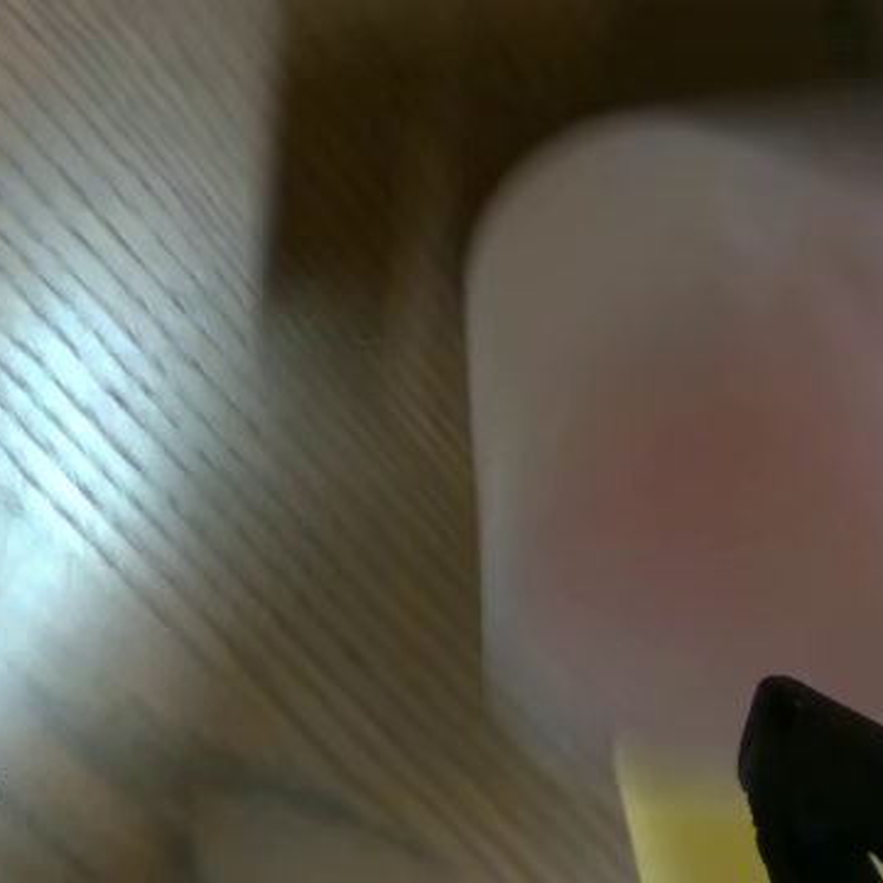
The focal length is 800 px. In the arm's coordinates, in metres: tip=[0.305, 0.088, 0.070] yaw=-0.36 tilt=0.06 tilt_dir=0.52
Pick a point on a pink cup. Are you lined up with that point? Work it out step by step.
Pink cup: pixel (734, 420)
Going straight down, the gripper lands at: (328, 448)
Error right in the picture ≈ 0.087 m
Error up in the picture ≈ 0.006 m
Picture right, in the arm's axes = (cos(yaw), sin(yaw)) = (cos(-0.36), sin(-0.36)) = (0.936, -0.352)
Picture up, in the arm's axes = (-sin(yaw), cos(yaw)) = (0.352, 0.936)
Move = error right × picture right + error up × picture up = 0.087 × (0.936, -0.352) + 0.006 × (0.352, 0.936) = (0.084, -0.025) m
Goal = tip + move = (0.305, 0.088) + (0.084, -0.025) = (0.389, 0.063) m
Distance to move = √(0.084² + (-0.025)²) = 0.088 m
Lined up (within 0.02 m)? 0.088 ≥ 0.02, so no
